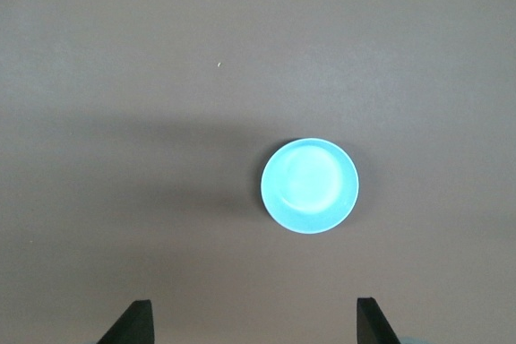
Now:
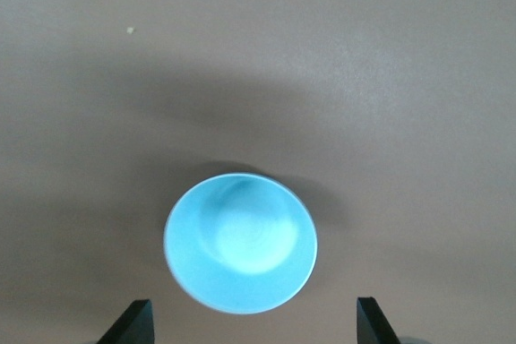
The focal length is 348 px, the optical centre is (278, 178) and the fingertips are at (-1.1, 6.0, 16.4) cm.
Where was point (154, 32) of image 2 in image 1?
[234, 63]
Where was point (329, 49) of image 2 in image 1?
[344, 57]
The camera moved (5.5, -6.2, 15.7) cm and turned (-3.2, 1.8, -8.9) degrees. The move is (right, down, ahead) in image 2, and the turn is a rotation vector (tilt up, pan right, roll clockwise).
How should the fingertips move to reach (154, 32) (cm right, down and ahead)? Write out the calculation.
Match in image 1: (234, 63)
Lens distortion: small
Without the rotation = (234, 63) rotated by (3.2, -1.8, 8.9) degrees = (242, 34)
Parallax in x = 242 - 154 = 88 px
Pixels from centre = 242 - 278 = -36 px
Depth = (focal length × move right - pixels from centre × move ahead) / parallax = (348 × 5.5 - (-36) × 15.7) / 88 = (1914 - (-565.2)) / 88 = 2479.2 / 88 = 28.2 cm
Right of the camera ≈ -10.1 cm
Down from the camera ≈ -12.0 cm
Offset = (right, down, depth) - fingertips = (-10.1, -12.0, 28.2) - (-1.1, 6.0, 16.4) = (-9.0, -18.0, 11.8) cm
Would closing now pinch that exact spot? no
